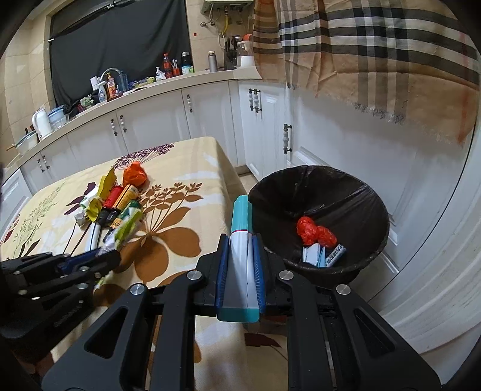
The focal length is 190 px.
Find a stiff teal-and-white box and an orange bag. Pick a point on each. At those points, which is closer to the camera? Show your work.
Stiff teal-and-white box: at (240, 240), depth: about 11.0 cm
Orange bag: at (314, 231), depth: about 36.8 cm
Compare the depths: 11.0 < 36.8
Closer to the camera: stiff teal-and-white box
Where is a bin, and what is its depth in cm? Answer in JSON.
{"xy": [373, 192], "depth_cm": 30.8}
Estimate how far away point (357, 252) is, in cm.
28.7
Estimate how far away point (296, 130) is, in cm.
59.5
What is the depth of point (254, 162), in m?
1.17
